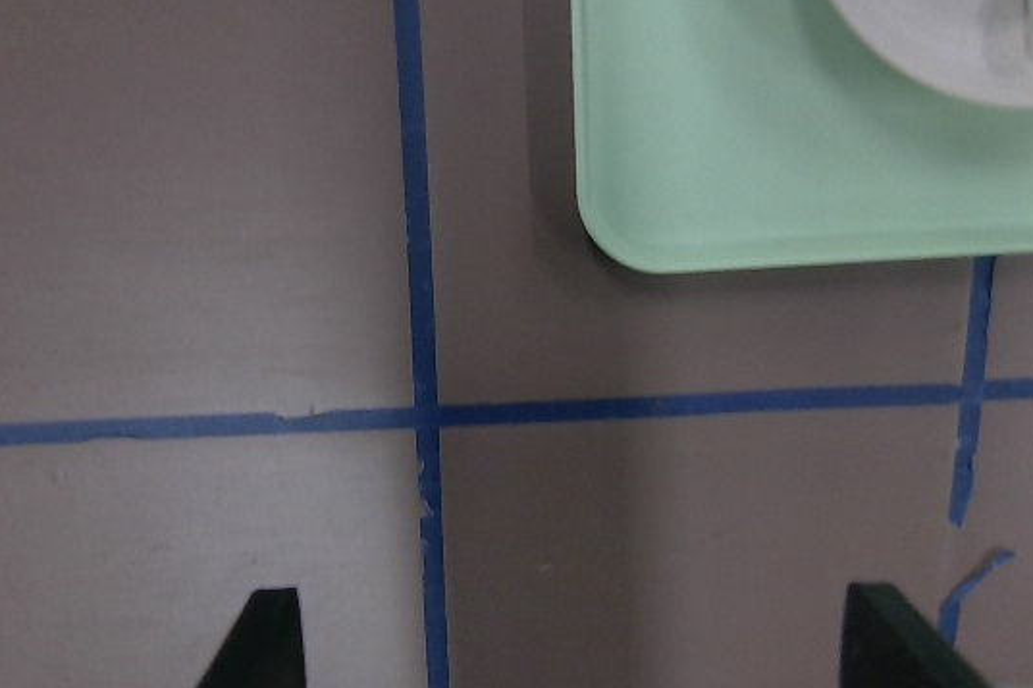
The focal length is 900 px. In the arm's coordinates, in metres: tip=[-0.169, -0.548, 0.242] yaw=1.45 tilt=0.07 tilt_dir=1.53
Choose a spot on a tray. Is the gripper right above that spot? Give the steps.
Tray: at (748, 135)
Where the gripper would land: (506, 374)
Gap right in the picture ≈ 0.100 m
Gap up in the picture ≈ 0.098 m
Picture right, in the arm's axes = (cos(yaw), sin(yaw)) = (cos(1.45), sin(1.45)) = (0.121, 0.993)
Picture up, in the arm's axes = (-sin(yaw), cos(yaw)) = (-0.993, 0.121)
Move = gap right × picture right + gap up × picture up = 0.100 × (0.121, 0.993) + 0.098 × (-0.993, 0.121) = (-0.085, 0.111) m
New position = tip + move = (-0.169, -0.548) + (-0.085, 0.111) = (-0.254, -0.437) m
Distance to move = √((-0.085)² + 0.111²) = 0.140 m
Lined up (within 0.02 m)? 0.140 ≥ 0.02, so no
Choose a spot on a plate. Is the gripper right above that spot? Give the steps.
Plate: at (933, 0)
Where the gripper would land: (506, 374)
Gap right in the picture ≈ 0.171 m
Gap up in the picture ≈ 0.148 m
Picture right, in the arm's axes = (cos(yaw), sin(yaw)) = (cos(1.45), sin(1.45)) = (0.121, 0.993)
Picture up, in the arm's axes = (-sin(yaw), cos(yaw)) = (-0.993, 0.121)
Move = gap right × picture right + gap up × picture up = 0.171 × (0.121, 0.993) + 0.148 × (-0.993, 0.121) = (-0.126, 0.188) m
New position = tip + move = (-0.169, -0.548) + (-0.126, 0.188) = (-0.295, -0.360) m
Distance to move = √((-0.126)² + 0.188²) = 0.226 m
Lined up (within 0.02 m)? 0.226 ≥ 0.02, so no
